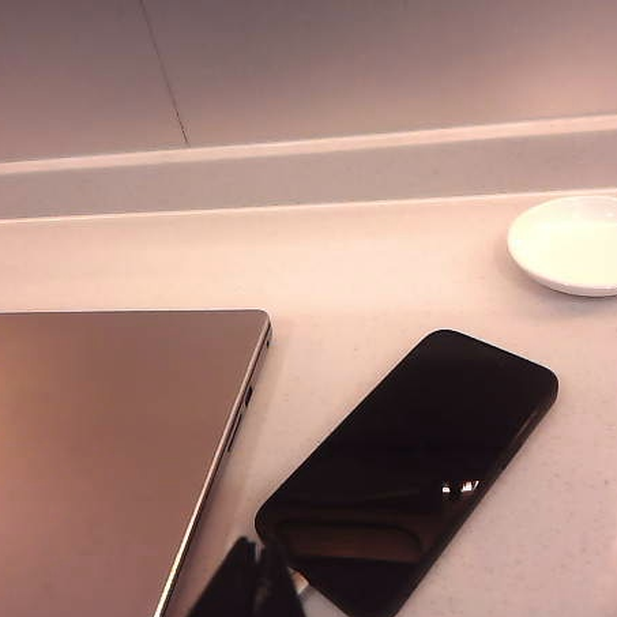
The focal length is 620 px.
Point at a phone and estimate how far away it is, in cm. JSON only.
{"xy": [367, 514], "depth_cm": 29.1}
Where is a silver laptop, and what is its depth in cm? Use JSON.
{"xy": [55, 443], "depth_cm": 34.2}
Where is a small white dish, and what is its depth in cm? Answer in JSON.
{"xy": [597, 245], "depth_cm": 41.5}
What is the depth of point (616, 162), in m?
0.463
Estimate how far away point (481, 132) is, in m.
0.475
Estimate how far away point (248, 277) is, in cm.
47.0
